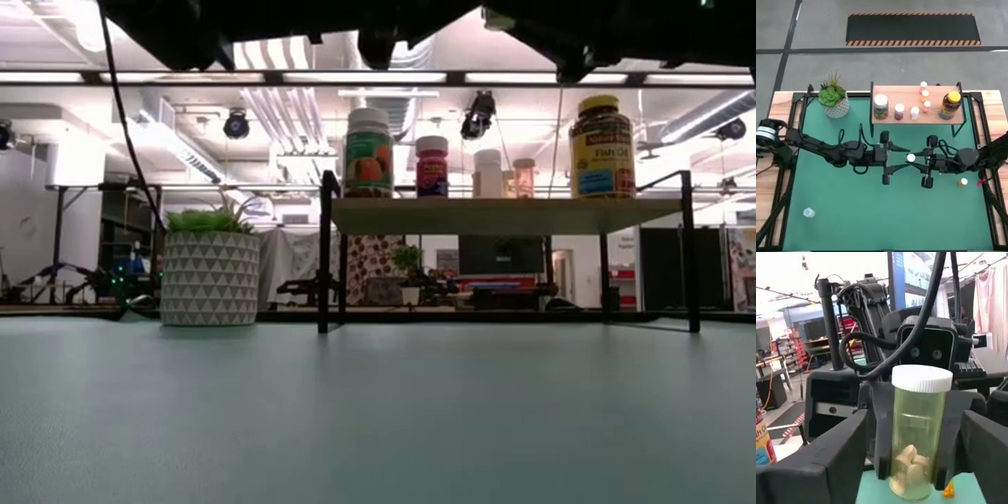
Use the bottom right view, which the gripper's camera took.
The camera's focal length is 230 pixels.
Report the depth value at the bottle seen at (x=915, y=435). (in metres) 0.102m
The bottle seen at (x=915, y=435) is the target. How far do I shift sideways and vertically to align? (in metres) left 0.001m and down 0.003m
